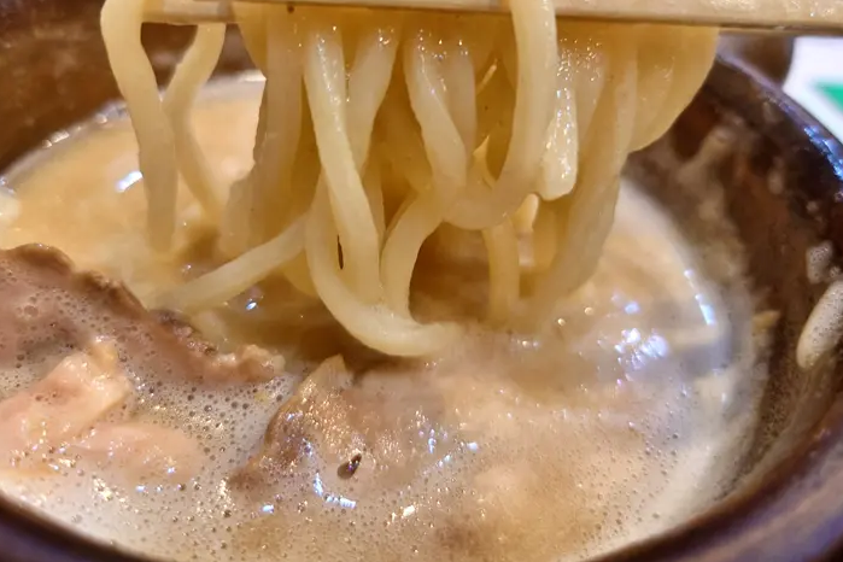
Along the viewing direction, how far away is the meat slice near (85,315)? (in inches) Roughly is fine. 6
